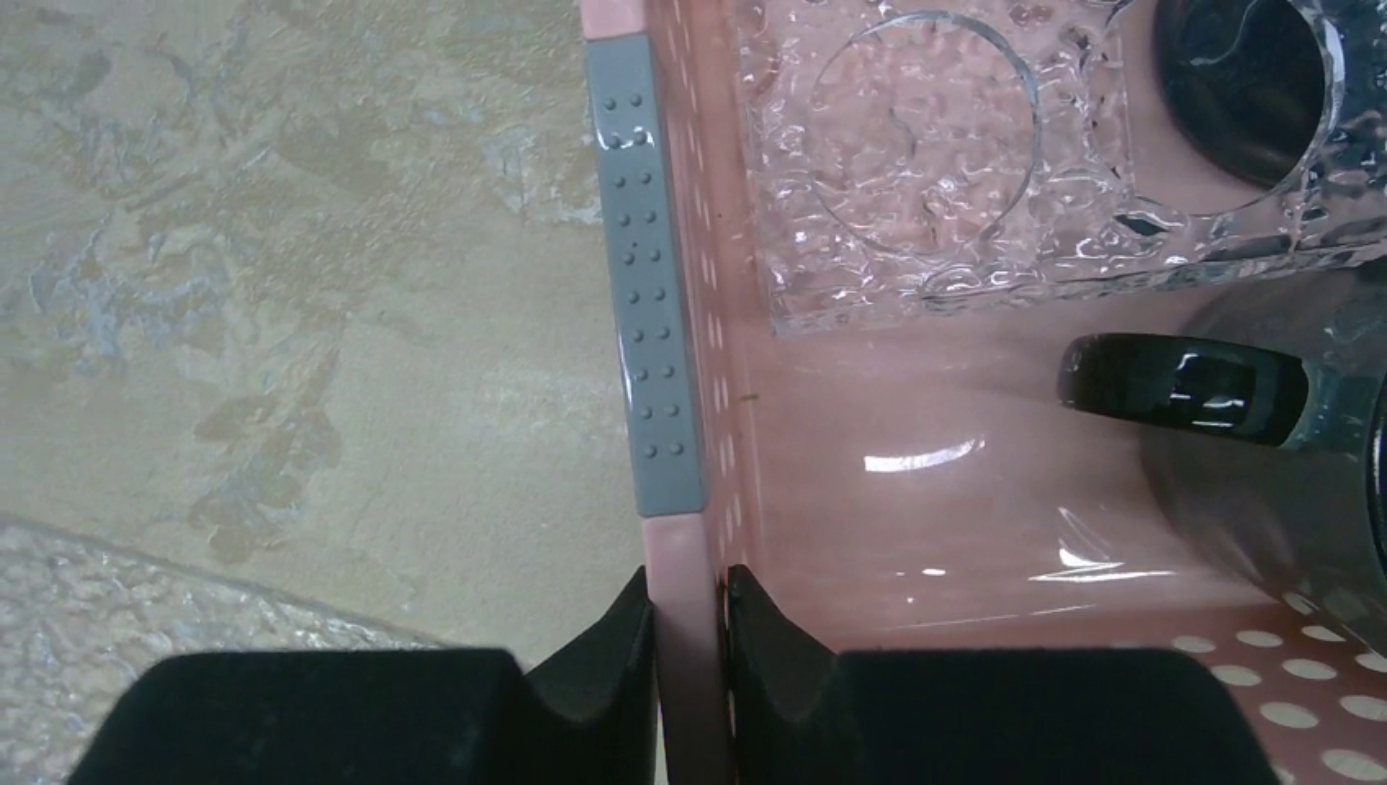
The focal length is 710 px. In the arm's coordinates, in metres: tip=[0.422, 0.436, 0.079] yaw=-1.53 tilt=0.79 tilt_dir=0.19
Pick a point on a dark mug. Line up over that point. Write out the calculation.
Dark mug: pixel (1258, 388)
Spot straight below the gripper: (726, 536)
Offset right in the picture ≈ 0.117 m
Offset up in the picture ≈ 0.038 m
Picture right, in the arm's axes = (cos(yaw), sin(yaw)) = (cos(-1.53), sin(-1.53)) = (0.041, -0.999)
Picture up, in the arm's axes = (-sin(yaw), cos(yaw)) = (0.999, 0.041)
Move = offset right * picture right + offset up * picture up = 0.117 * (0.041, -0.999) + 0.038 * (0.999, 0.041) = (0.043, -0.115) m
Target = tip + move = (0.422, 0.436) + (0.043, -0.115) = (0.465, 0.321) m
Distance to move = sqrt(0.043^2 + (-0.115)^2) = 0.123 m
Lined up to begin with (within 0.02 m)? 0.123 >= 0.02, so no
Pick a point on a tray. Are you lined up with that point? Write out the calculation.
Tray: pixel (869, 465)
Spot straight below the gripper: (726, 536)
Offset right in the picture ≈ 0.042 m
Offset up in the picture ≈ 0.020 m
Picture right, in the arm's axes = (cos(yaw), sin(yaw)) = (cos(-1.53), sin(-1.53)) = (0.041, -0.999)
Picture up, in the arm's axes = (-sin(yaw), cos(yaw)) = (0.999, 0.041)
Move = offset right * picture right + offset up * picture up = 0.042 * (0.041, -0.999) + 0.020 * (0.999, 0.041) = (0.022, -0.041) m
Target = tip + move = (0.422, 0.436) + (0.022, -0.041) = (0.444, 0.395) m
Distance to move = sqrt(0.022^2 + (-0.041)^2) = 0.047 m
Lined up (within 0.02 m)? 0.047 >= 0.02, so no
